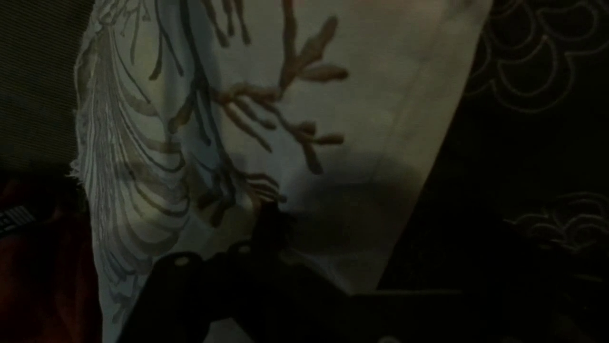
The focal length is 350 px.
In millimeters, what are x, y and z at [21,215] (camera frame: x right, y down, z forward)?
(-513, 74, 628)

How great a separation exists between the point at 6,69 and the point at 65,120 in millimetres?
106

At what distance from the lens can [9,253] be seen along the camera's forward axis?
61.6cm

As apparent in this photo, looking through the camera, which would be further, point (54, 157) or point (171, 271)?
point (54, 157)

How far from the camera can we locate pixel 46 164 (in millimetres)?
632

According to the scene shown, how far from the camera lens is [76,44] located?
554 mm

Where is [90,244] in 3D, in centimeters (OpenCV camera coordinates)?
(-39.9, 13.1, 64.4)

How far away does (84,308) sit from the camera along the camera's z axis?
60.0 centimetres

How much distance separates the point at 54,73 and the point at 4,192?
0.235 meters

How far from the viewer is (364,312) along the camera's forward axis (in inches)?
3.03

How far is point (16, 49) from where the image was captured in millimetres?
543

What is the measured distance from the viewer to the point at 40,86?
0.574m

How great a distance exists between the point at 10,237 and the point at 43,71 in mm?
310

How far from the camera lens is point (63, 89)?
1.908ft

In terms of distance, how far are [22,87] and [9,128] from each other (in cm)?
8.1

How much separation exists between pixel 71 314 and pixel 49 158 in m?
0.278

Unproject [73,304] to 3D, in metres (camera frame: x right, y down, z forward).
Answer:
(-0.410, 0.229, 0.614)

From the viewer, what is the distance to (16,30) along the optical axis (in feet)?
1.742

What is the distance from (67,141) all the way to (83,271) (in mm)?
234
